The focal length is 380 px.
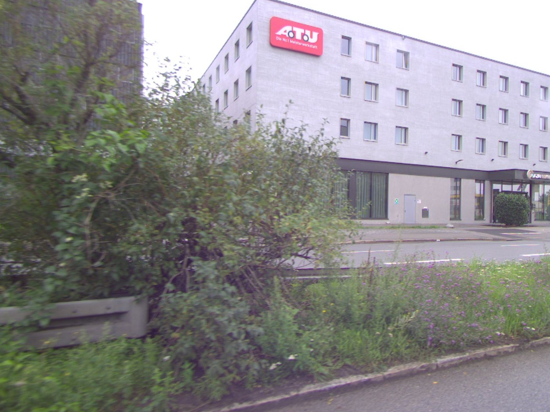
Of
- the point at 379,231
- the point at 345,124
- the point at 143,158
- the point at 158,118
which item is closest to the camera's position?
the point at 143,158

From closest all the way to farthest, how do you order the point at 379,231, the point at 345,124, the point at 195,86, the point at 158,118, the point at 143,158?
the point at 143,158
the point at 158,118
the point at 195,86
the point at 379,231
the point at 345,124

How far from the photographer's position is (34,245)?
362 centimetres

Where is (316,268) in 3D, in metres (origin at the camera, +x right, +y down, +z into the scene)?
(0.60, 0.86, 5.52)

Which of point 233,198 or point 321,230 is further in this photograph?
point 233,198

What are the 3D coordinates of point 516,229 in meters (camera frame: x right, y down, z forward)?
(16.70, 1.60, 25.41)

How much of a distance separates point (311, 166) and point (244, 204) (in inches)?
61.5

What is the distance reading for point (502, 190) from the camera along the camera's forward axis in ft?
103

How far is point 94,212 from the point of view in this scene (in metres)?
2.99

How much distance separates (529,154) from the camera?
126 ft

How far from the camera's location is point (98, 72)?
3.21m

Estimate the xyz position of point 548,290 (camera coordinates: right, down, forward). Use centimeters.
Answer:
(355, 106, 475)

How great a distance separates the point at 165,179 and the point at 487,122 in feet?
131

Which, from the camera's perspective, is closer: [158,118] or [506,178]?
[158,118]

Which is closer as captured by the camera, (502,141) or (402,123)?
(402,123)

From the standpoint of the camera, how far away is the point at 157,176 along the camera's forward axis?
3191 millimetres

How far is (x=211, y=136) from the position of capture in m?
3.69

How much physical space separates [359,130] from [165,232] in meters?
28.9

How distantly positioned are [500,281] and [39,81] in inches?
230

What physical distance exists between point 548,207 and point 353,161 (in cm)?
3293

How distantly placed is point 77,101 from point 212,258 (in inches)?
66.9

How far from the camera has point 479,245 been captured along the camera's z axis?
15906mm

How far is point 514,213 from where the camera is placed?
3012 centimetres
